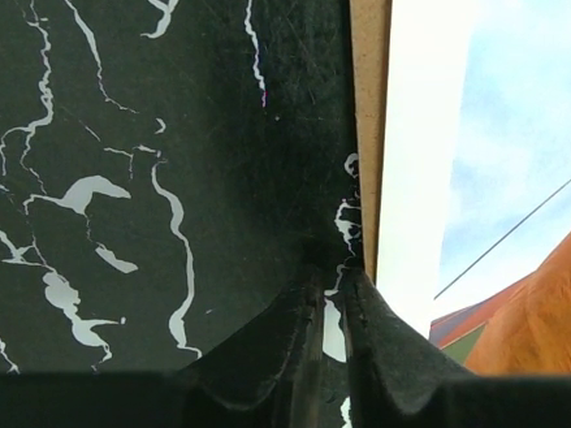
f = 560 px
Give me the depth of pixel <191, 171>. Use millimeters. The camera is 130 mm from pixel <191, 171>.
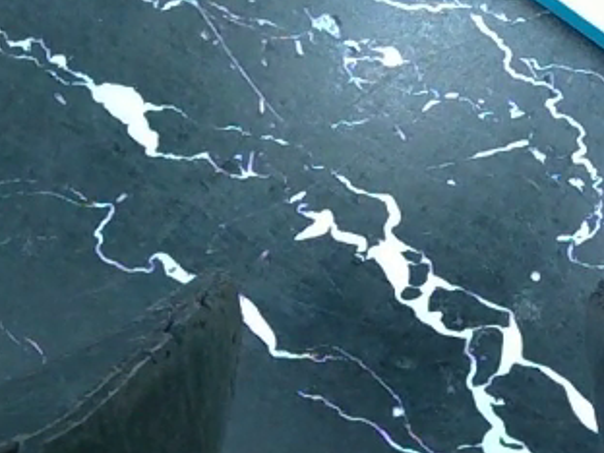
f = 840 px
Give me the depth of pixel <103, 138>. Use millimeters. The camera is 275 mm from pixel <103, 138>.
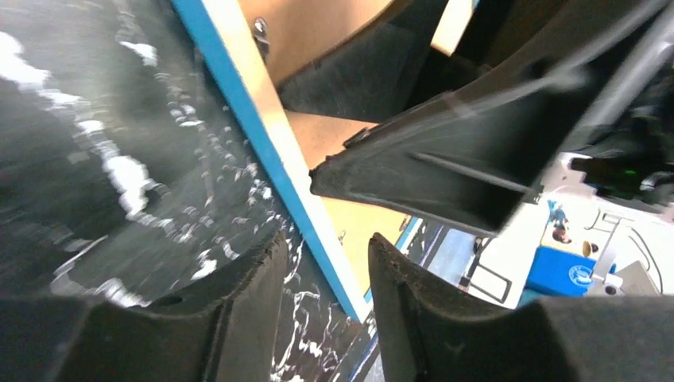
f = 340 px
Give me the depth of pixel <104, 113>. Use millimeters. The camera is 128 mm from pixel <104, 113>.
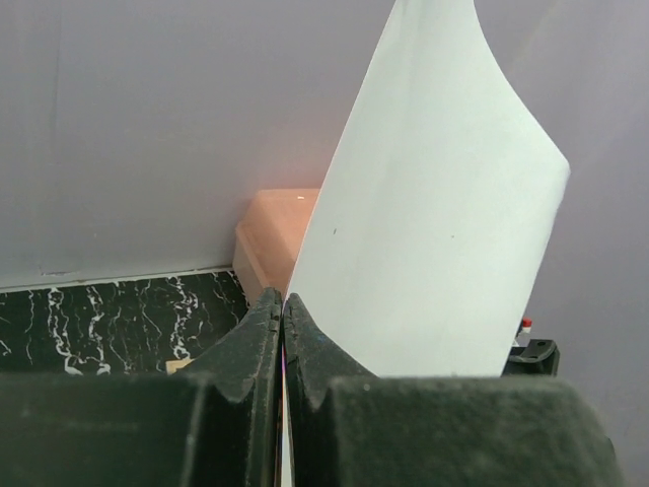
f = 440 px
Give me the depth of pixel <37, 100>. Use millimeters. The camera is 548 mm from pixel <37, 100>.
